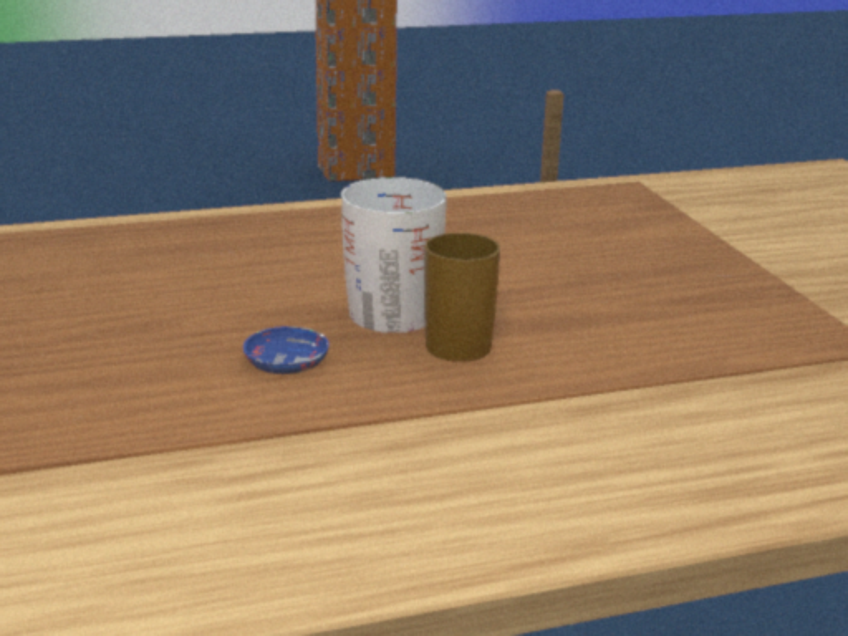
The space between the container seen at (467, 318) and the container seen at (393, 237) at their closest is 0.8 cm.
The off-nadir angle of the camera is 65 deg.
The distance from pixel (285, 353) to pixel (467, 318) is 12.1 cm.
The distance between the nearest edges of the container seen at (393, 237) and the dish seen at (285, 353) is 3.9 cm.
